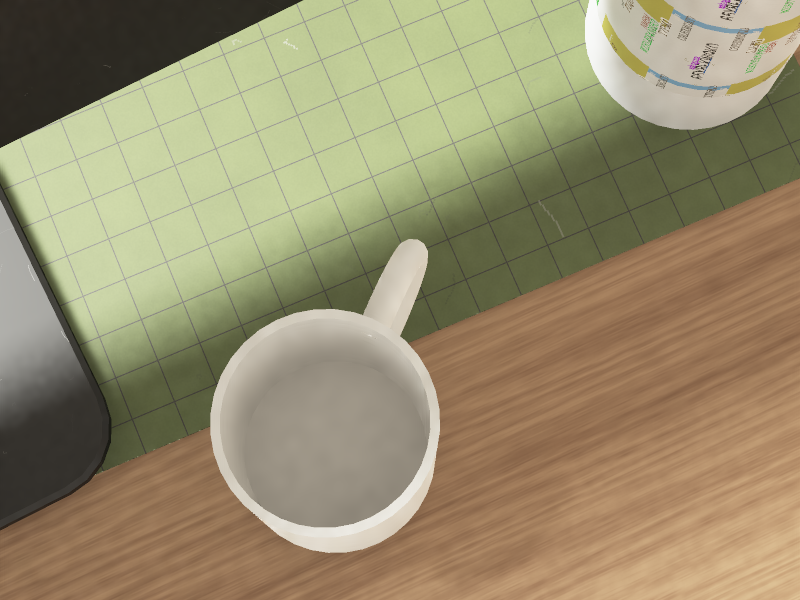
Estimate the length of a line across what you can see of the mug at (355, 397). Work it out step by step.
True size ≈ 7.0 cm
Opposite edges: (211, 408), (435, 391)
Size in pixels = √((435 - 211)² + (408 - 391)²) = 225 px
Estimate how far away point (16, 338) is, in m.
0.642
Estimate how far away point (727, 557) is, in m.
0.638
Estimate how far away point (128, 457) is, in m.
0.644
